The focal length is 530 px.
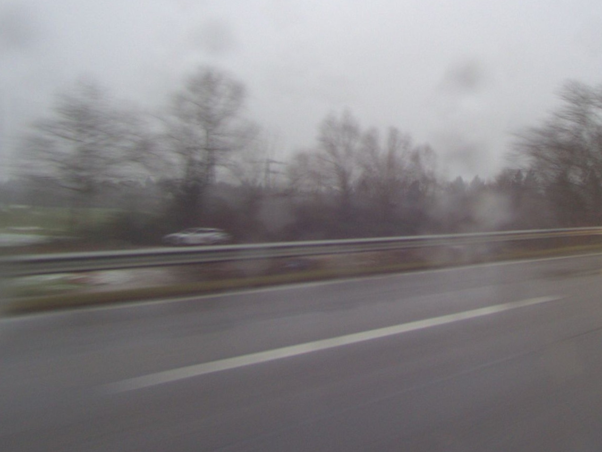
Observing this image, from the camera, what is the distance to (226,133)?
51246 mm

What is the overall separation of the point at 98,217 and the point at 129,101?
11343 mm

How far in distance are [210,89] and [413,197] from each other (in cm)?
3761

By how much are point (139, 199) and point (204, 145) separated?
884cm

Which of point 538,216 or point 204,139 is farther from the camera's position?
point 204,139

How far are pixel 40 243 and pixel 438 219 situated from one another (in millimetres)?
50438

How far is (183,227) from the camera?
1504 centimetres

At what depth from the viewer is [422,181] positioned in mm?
77388

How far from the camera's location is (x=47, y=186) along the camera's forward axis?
131 feet

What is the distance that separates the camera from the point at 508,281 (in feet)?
32.7

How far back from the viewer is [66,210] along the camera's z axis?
44.5 m

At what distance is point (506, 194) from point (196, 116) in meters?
29.9

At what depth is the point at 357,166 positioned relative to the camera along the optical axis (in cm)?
6323

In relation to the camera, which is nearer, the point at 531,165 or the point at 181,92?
the point at 531,165

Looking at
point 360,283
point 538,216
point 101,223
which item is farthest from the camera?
point 101,223

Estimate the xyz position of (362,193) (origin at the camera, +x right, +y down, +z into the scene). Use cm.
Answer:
(840, -422, 7052)

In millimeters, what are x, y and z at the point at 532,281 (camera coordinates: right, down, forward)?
(4535, 1059, 9915)

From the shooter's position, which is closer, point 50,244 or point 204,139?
point 50,244

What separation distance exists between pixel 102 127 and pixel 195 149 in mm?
12125

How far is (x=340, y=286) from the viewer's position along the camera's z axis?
987cm

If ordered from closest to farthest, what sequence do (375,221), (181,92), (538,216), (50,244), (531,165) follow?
(538,216)
(531,165)
(50,244)
(181,92)
(375,221)

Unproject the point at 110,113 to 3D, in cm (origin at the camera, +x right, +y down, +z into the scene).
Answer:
(-1432, -824, 4180)

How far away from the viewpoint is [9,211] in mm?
40119
